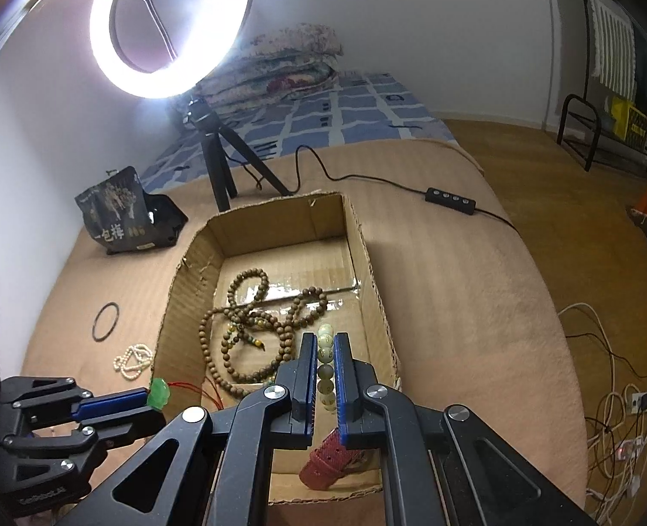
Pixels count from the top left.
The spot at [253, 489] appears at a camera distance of 0.04 m.
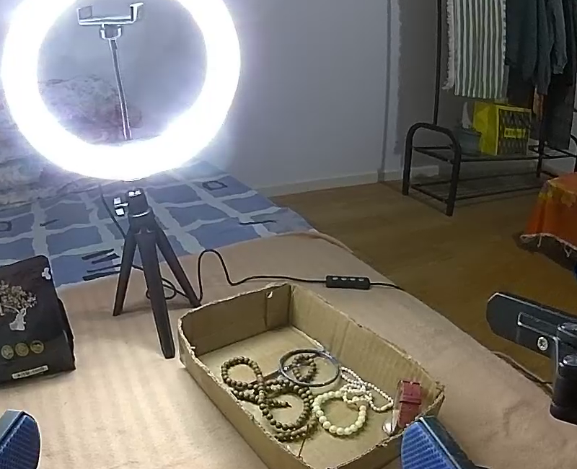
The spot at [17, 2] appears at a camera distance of 1.18 m.
